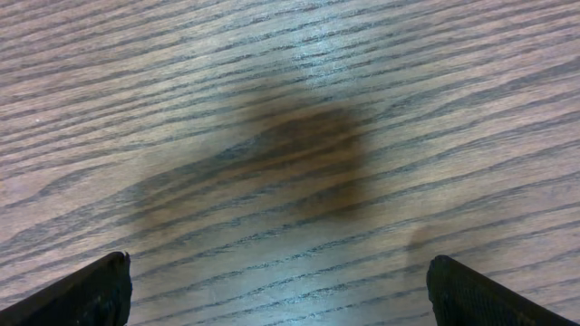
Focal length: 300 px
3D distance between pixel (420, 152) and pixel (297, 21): 63 mm
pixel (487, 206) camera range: 107 mm
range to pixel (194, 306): 118 mm
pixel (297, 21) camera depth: 100 mm
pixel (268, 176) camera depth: 108 mm
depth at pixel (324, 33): 100 mm
